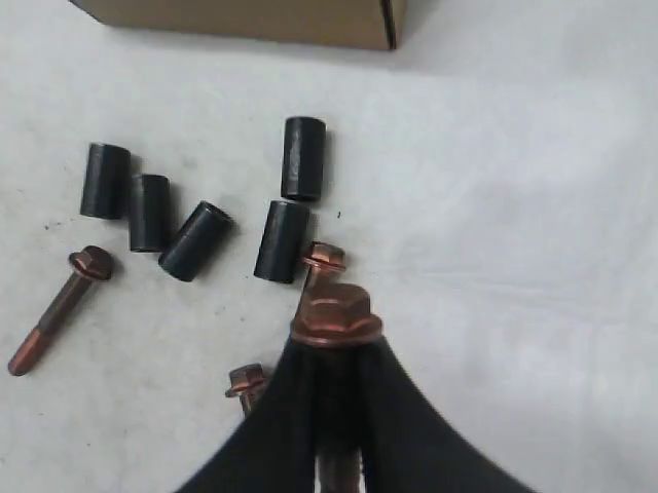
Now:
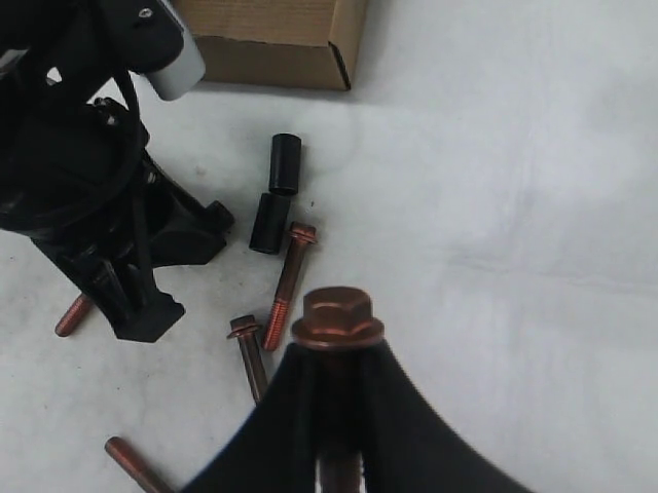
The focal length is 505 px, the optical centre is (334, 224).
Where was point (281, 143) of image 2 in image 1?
[298, 129]
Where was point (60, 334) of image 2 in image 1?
[15, 372]
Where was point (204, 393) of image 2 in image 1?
[195, 460]
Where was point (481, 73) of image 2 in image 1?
[589, 30]
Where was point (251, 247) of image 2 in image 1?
[256, 272]
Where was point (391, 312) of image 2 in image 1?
[445, 371]
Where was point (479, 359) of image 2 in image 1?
[568, 445]
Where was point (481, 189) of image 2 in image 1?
[582, 203]
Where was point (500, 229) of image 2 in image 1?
[607, 263]
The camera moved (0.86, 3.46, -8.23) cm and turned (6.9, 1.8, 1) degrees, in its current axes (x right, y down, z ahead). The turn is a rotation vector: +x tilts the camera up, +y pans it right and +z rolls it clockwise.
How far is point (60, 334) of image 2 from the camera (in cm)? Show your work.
Match in image 1: (15, 372)
Lens distortion: small
With the camera's turn undone = (15, 372) rotated by (-6.9, -1.8, -1) degrees = (-20, 451)
Shift in y = 451 − 334 = 117 px
Pixels from centre = 451 − 224 = 227 px
Depth = (focal length × move down − pixels from centre × move ahead) ÷ shift = (505 × 3.46 − 227 × (-8.23)) ÷ 117 = (1747.3 − (-1868.21)) ÷ 117 = 3615.51 ÷ 117 = 30.9 cm
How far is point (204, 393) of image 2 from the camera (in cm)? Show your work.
Match in image 1: (195, 460)
Lens distortion: small
With the camera's turn undone = (195, 460) rotated by (-6.9, -1.8, -1) degrees = (173, 544)
Shift in y = 544 − 393 = 151 px
Pixels from centre = 544 − 224 = 320 px
Depth = (focal length × move down − pixels from centre × move ahead) ÷ shift = (505 × 3.46 − 320 × (-8.23)) ÷ 151 = (1747.3 − (-2633.6)) ÷ 151 = 4380.9 ÷ 151 = 29.0 cm
